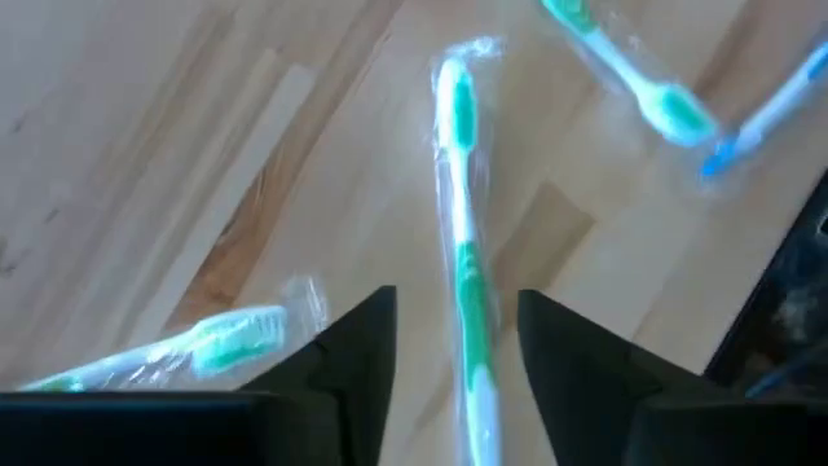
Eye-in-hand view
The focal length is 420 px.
**Question:** how far till the fingertips are even with the toothbrush near 679,117
[centimetres] No need to be exact. Number only.
**Answer:** 8

**Question:** distance left right from fingers to the toothbrush near 679,117, in centimetres? No need to be exact. Number only. Count left as positive.
**Answer:** -10

**Question:** Teleop check: in the wrist view, should I jog up or down to line up with the toothbrush near 679,117, and how far, in centimetres? No need to be exact. Number only. Count up as positive.
**Answer:** 4

